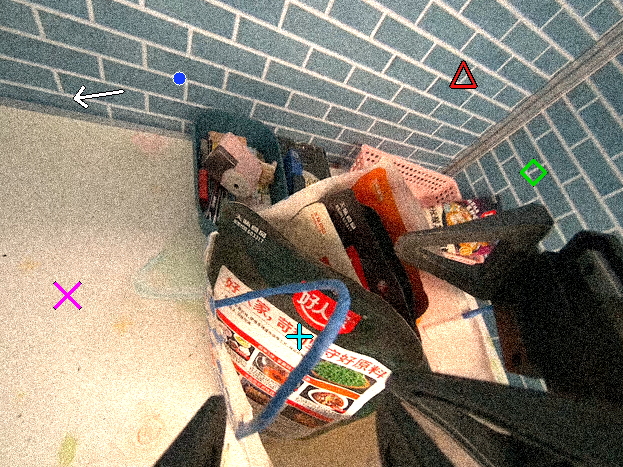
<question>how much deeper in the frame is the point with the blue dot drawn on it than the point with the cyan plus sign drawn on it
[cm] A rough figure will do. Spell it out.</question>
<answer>Twenty-six centimetres.</answer>
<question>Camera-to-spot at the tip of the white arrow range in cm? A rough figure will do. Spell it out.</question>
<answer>Forty-four centimetres.</answer>
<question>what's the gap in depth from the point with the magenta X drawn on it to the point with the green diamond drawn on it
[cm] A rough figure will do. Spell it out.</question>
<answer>Thirty-six centimetres.</answer>
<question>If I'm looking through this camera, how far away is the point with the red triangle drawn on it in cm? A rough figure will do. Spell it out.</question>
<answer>Fifty-eight centimetres.</answer>
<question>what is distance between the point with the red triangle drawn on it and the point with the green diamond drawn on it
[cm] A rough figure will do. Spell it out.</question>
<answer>Thirty-one centimetres.</answer>
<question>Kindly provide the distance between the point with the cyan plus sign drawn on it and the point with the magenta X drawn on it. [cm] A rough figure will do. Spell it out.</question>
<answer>Thirty-four centimetres.</answer>
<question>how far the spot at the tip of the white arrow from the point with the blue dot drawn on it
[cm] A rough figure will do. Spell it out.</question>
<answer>Eighteen centimetres.</answer>
